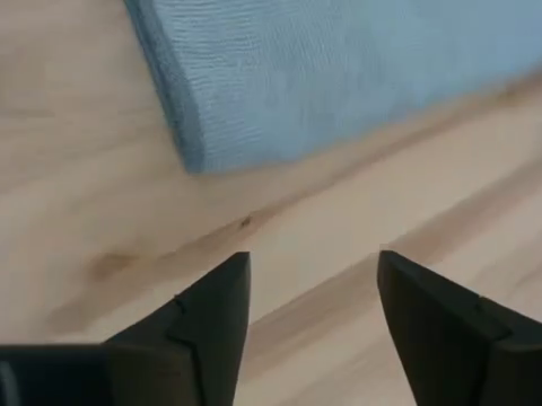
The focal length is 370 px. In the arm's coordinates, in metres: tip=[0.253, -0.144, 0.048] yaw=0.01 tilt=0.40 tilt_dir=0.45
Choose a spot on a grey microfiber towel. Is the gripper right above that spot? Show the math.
Grey microfiber towel: pixel (286, 73)
Where the gripper would land: (262, 228)
Offset right in the image ≈ 0.012 m
Offset up in the image ≈ 0.065 m
Image right, in the arm's axes = (cos(yaw), sin(yaw)) = (cos(0.01), sin(0.01)) = (1.000, 0.010)
Image up, in the arm's axes = (-sin(yaw), cos(yaw)) = (-0.010, 1.000)
Move = offset right × image right + offset up × image up = 0.012 × (1.000, 0.010) + 0.065 × (-0.010, 1.000) = (0.011, 0.065) m
New position = tip + move = (0.253, -0.144) + (0.011, 0.065) = (0.264, -0.079) m
Length of the move = √(0.011² + 0.065²) = 0.066 m
Lined up (within 0.02 m)? 0.066 ≥ 0.02, so no
